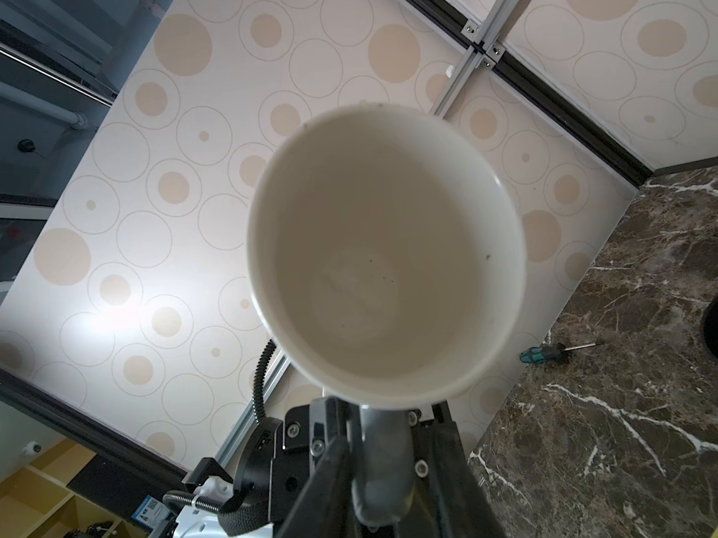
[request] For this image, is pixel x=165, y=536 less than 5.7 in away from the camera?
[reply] no
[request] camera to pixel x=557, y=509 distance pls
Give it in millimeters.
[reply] approx. 424 mm
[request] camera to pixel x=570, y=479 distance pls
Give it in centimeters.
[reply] approx. 42.8 cm
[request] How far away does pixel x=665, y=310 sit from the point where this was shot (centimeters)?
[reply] approx. 42.0 cm
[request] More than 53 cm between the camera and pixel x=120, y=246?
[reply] yes
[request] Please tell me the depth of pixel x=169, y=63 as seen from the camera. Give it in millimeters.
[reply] approx. 657 mm
